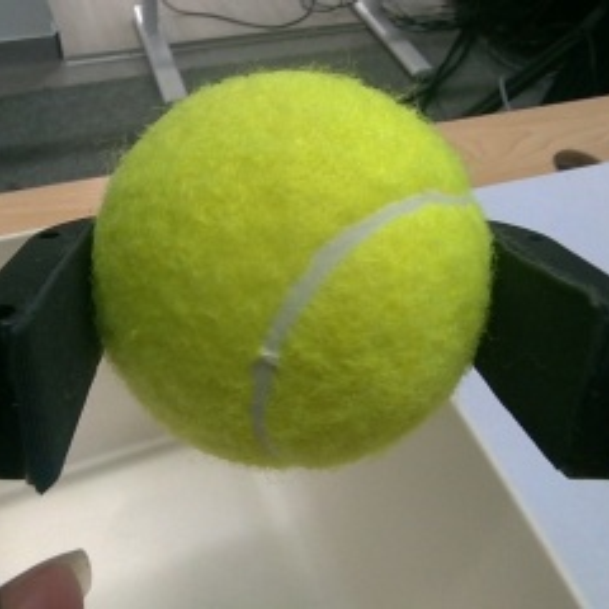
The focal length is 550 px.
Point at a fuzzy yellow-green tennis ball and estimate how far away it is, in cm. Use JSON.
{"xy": [290, 252], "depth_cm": 7.8}
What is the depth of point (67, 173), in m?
1.319
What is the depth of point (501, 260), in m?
0.096
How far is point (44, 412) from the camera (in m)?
0.080
